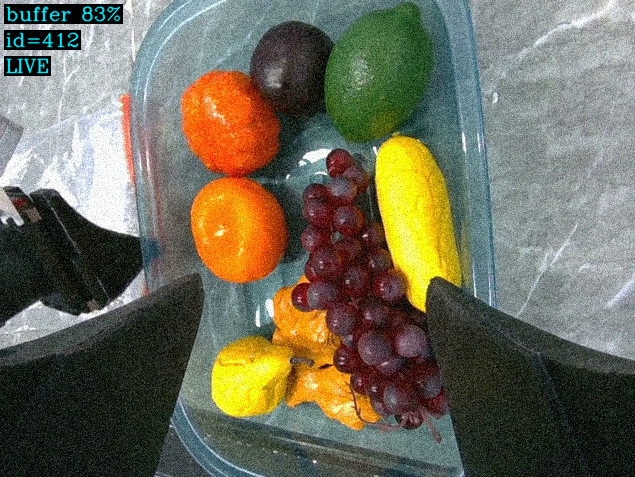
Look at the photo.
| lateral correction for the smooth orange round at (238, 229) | left |
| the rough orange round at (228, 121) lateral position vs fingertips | 2.6 inches left |
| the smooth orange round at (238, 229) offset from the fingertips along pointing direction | 4.2 inches |
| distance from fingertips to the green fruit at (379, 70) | 5.8 inches |
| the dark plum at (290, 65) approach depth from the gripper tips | 6.8 inches |
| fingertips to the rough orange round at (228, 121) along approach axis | 6.3 inches |
